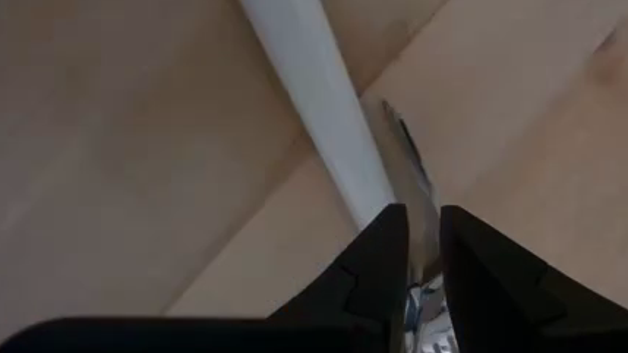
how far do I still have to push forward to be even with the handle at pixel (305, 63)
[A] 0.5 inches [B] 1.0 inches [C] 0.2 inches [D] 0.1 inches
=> [B]
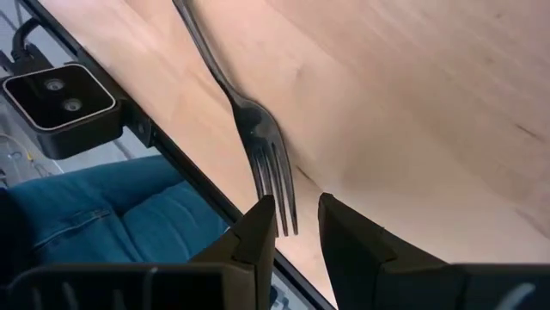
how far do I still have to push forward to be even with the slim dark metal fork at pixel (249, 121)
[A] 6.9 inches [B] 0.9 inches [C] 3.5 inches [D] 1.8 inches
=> [B]
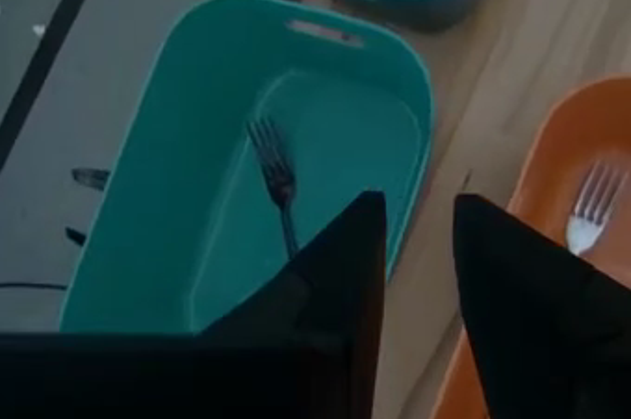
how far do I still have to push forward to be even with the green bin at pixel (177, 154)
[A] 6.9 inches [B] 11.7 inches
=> [B]
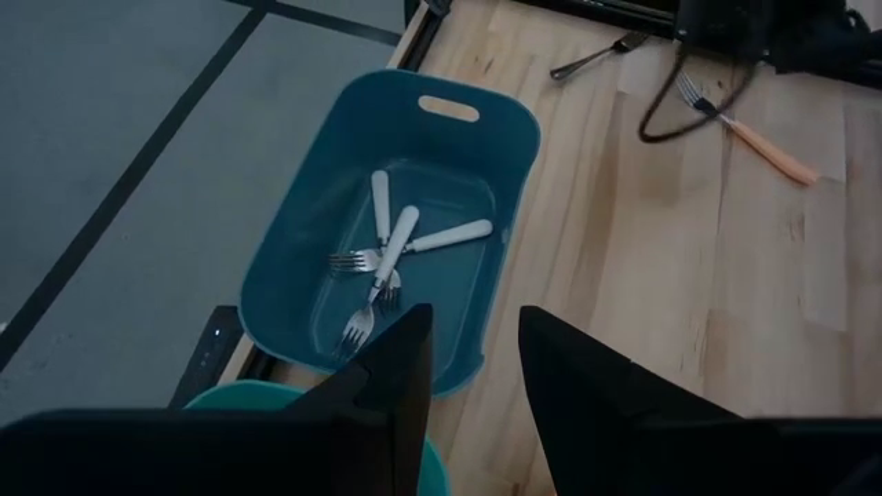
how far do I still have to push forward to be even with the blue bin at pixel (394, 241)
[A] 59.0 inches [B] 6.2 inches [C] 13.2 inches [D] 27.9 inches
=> [C]
